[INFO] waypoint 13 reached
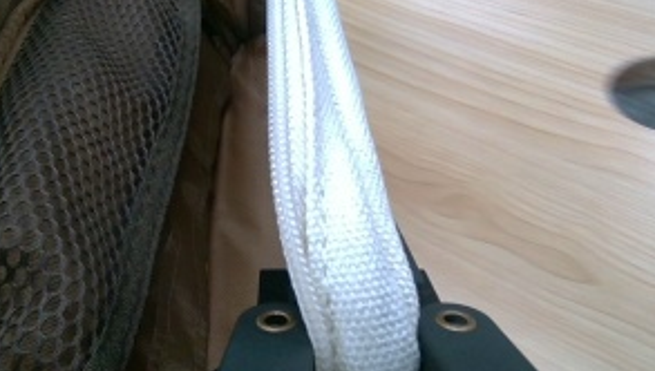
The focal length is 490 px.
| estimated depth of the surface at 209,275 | 20.1 cm |
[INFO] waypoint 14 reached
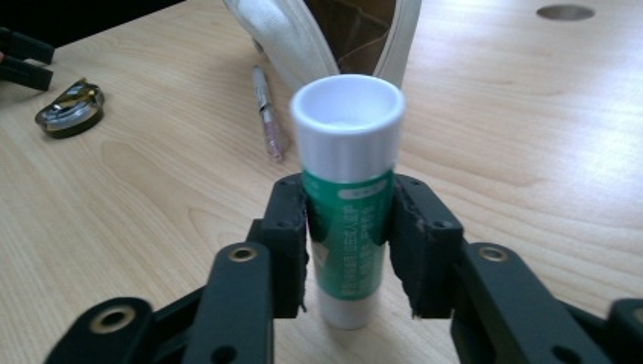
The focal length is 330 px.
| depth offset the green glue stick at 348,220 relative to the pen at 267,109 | -16.1 cm |
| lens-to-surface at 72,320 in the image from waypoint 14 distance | 15.2 cm |
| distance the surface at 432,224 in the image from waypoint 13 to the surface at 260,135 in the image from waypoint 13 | 9.8 cm |
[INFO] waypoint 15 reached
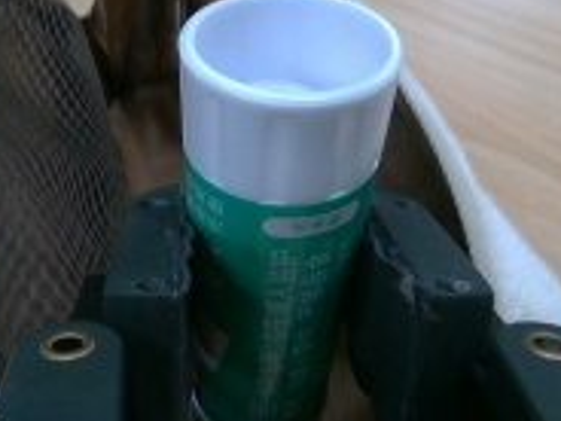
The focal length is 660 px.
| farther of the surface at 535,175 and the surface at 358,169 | the surface at 535,175 |
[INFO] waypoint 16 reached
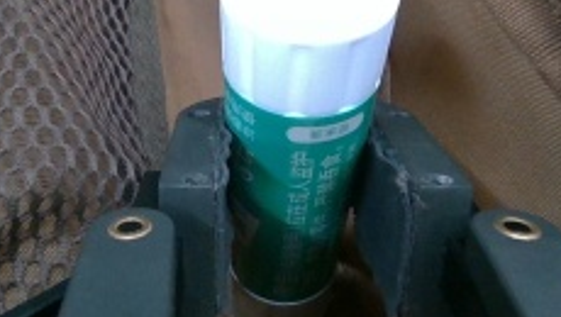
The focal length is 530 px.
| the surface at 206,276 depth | 7.9 cm |
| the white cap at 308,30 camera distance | 7.1 cm |
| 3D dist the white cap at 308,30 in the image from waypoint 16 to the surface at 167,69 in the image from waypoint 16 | 12.3 cm |
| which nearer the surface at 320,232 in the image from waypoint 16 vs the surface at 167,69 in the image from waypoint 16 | the surface at 320,232 in the image from waypoint 16 |
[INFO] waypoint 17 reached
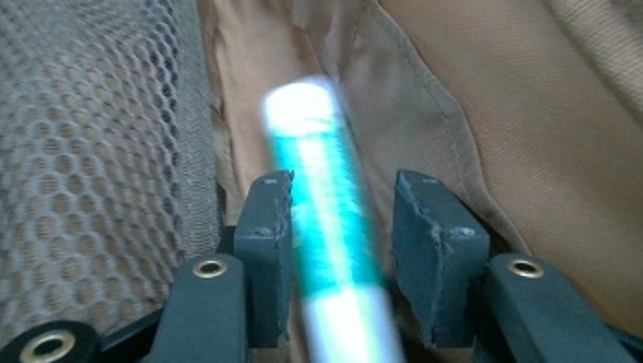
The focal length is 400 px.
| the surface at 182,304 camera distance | 6.1 cm |
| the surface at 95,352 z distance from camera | 5.6 cm |
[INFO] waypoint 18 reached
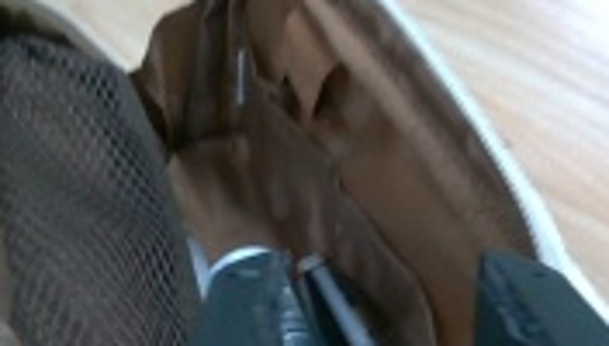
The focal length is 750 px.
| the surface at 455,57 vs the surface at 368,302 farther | the surface at 455,57 |
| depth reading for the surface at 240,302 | 9.0 cm |
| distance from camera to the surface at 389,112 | 17.6 cm |
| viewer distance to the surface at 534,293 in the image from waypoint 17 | 6.5 cm |
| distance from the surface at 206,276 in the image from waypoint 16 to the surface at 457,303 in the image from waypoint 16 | 3.6 cm |
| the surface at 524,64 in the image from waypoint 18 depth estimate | 33.8 cm |
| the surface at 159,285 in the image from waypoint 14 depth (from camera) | 16.0 cm |
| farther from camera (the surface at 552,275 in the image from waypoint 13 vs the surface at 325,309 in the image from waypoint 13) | the surface at 552,275 in the image from waypoint 13 |
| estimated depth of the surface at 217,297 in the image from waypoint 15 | 9.0 cm |
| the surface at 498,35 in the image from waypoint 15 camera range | 30.3 cm |
